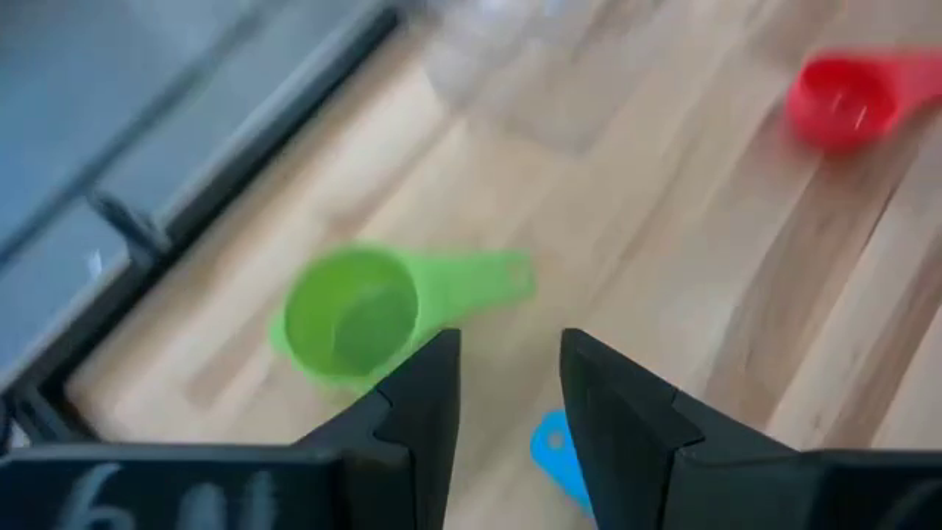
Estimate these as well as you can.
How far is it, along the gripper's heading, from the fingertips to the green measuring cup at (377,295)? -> 18.4 centimeters.
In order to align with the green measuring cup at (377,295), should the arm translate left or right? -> Left.
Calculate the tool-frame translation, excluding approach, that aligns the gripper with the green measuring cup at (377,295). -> 7.3 centimeters left / 6.4 centimeters down.
